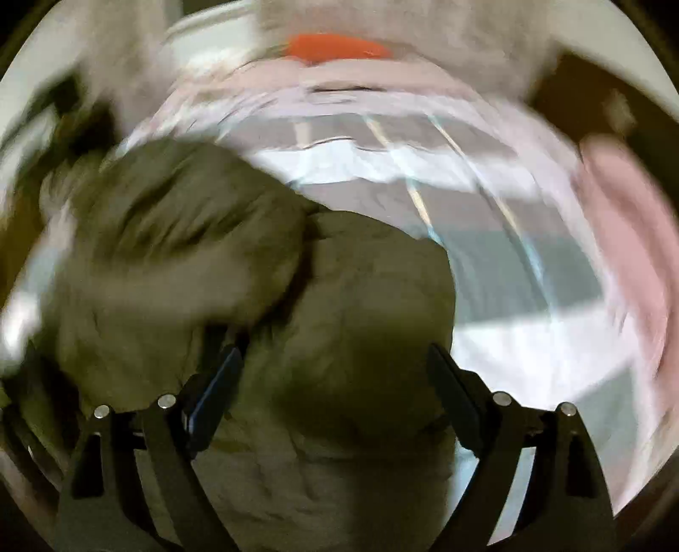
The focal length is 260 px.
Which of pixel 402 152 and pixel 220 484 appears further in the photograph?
pixel 402 152

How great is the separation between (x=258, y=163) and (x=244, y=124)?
0.258 m

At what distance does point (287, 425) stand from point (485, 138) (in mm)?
836

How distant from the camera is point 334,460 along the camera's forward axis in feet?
0.651

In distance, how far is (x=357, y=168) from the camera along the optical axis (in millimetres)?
475

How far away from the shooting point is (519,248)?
37.0 cm

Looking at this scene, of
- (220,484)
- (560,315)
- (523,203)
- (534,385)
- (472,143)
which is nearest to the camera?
(220,484)

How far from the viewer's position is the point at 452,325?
25.8cm

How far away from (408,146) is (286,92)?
1.999 ft

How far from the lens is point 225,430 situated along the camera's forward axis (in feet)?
0.682

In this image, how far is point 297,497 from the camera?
174mm

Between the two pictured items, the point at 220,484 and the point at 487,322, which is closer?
the point at 220,484

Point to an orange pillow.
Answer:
[335,45]

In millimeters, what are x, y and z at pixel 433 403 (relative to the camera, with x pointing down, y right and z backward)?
(120, 91, -216)

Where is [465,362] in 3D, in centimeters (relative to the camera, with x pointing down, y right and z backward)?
(10.0, 15.2, -27.1)

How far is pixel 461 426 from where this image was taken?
7.1 cm

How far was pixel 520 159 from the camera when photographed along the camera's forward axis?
1.834 feet

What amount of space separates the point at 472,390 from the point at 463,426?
0.013 metres
